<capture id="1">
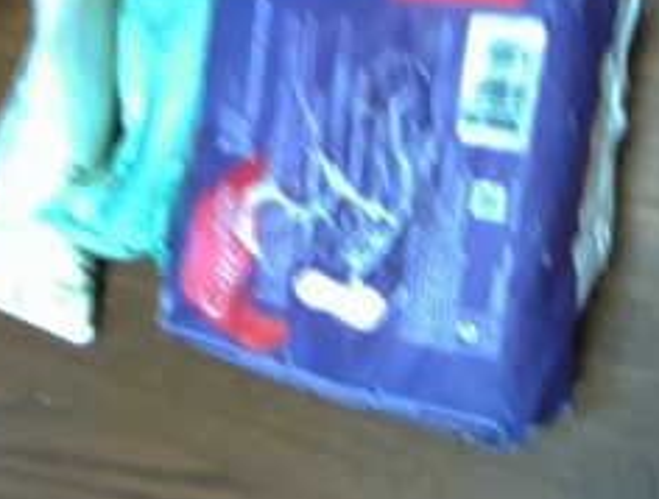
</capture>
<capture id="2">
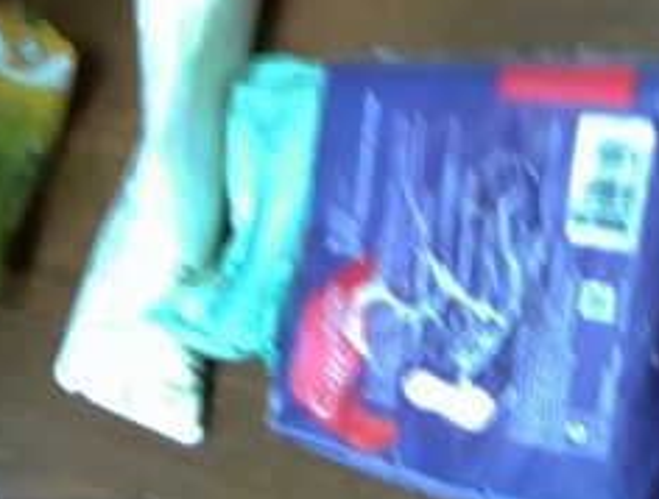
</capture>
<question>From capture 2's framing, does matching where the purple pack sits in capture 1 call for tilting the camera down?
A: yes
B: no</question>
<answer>A</answer>
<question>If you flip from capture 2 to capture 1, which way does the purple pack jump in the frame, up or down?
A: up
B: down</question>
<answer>A</answer>
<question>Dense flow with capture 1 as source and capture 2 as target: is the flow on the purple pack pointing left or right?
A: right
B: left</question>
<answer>A</answer>
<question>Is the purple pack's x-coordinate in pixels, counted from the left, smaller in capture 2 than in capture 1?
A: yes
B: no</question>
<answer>B</answer>
